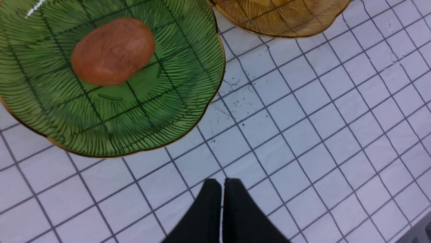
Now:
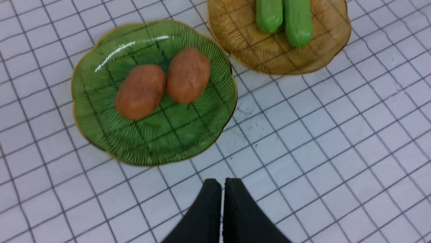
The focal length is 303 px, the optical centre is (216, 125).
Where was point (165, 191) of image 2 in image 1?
[131, 185]
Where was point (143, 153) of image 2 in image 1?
[100, 137]
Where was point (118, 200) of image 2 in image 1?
[67, 200]
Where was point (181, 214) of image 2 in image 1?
[153, 213]
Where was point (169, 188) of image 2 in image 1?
[136, 181]
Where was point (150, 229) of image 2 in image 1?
[113, 235]
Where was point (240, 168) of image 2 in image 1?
[224, 153]
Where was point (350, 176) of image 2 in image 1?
[343, 160]
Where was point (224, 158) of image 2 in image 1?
[205, 141]
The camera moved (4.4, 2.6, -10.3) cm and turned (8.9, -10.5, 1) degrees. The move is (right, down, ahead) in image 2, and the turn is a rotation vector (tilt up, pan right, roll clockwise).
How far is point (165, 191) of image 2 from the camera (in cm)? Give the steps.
Same point in image 1: (131, 185)
Lens distortion: small
With the camera's turn undone = (131, 185) rotated by (-8.9, 10.5, -1) degrees = (188, 234)
Parallax in y = 234 - 191 = 43 px
Pixels from centre = 234 - 125 = 109 px
Depth = (focal length · move down - pixels from centre · move ahead) / parallax = (303 · 2.6 - 109 · (-10.3)) / 43 = (787.8 - (-1122.7)) / 43 = 1910.5 / 43 = 44.4 cm
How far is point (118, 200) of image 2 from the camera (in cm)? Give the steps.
Same point in image 1: (67, 200)
Lens distortion: small
With the camera's turn undone = (67, 200) rotated by (-8.9, 10.5, -1) degrees = (127, 247)
Parallax in y = 247 - 200 = 47 px
Pixels from centre = 247 - 125 = 122 px
Depth = (focal length · move down - pixels from centre · move ahead) / parallax = (303 · 2.6 - 122 · (-10.3)) / 47 = (787.8 - (-1256.6)) / 47 = 2044.4 / 47 = 43.5 cm
